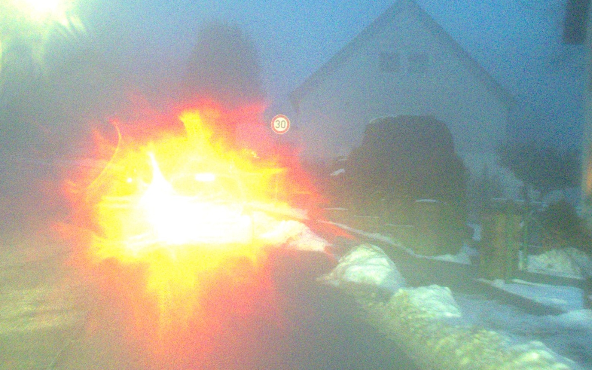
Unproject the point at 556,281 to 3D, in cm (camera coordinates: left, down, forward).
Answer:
(-353, 130, 1737)

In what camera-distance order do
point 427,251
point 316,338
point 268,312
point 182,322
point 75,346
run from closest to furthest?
point 75,346 < point 316,338 < point 182,322 < point 268,312 < point 427,251

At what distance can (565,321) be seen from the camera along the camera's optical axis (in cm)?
1327

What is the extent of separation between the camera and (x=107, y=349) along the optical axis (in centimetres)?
1073

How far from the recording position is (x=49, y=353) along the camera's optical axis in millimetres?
10488

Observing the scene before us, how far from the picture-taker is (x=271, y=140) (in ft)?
130

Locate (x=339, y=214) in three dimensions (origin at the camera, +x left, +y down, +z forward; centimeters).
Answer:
(-110, 75, 3221)

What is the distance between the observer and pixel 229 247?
1998 cm

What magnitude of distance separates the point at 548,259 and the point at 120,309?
6.79 m

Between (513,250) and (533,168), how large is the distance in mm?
28757

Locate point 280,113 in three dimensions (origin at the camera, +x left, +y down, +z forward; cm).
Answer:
(46, -218, 3962)

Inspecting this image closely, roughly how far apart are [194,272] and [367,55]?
3727cm

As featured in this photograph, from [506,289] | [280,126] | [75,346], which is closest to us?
[75,346]

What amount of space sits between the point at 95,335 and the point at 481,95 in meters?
45.5

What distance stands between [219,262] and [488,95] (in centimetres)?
3748

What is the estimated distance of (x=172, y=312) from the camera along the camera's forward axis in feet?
44.3

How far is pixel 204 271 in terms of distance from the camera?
65.0 ft

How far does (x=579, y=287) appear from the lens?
56.7 feet

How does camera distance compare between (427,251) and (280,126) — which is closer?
(427,251)

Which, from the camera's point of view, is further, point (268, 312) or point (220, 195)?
point (220, 195)

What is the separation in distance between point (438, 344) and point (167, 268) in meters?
9.77

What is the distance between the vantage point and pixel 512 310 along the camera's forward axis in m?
14.5
